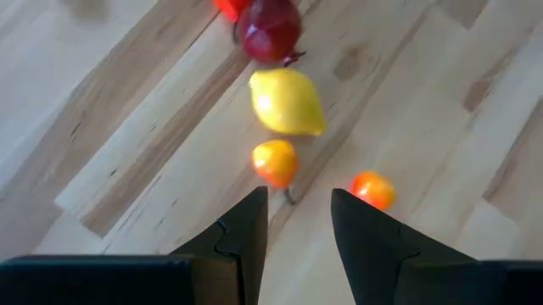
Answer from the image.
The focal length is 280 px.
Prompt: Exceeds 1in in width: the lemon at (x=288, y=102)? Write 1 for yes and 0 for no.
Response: 1

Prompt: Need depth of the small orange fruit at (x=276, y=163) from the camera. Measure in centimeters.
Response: Roughly 18.7cm from the viewpoint.

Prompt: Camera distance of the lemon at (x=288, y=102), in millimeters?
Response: 184mm from the camera.

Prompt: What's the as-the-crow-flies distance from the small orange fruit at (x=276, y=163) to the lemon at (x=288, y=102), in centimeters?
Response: My estimate is 4.2cm.

